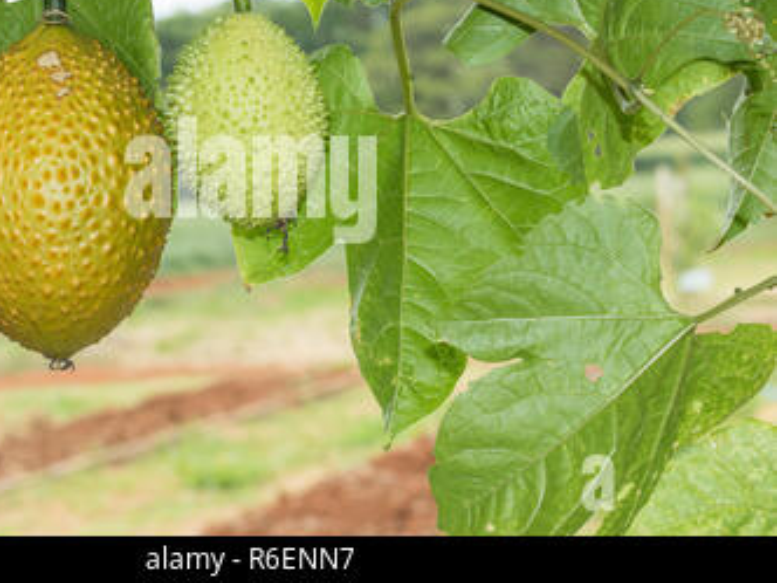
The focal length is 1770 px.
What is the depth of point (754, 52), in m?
0.708
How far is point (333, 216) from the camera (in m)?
0.770
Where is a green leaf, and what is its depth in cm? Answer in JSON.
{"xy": [445, 232], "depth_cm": 76.4}
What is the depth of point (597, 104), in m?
0.757
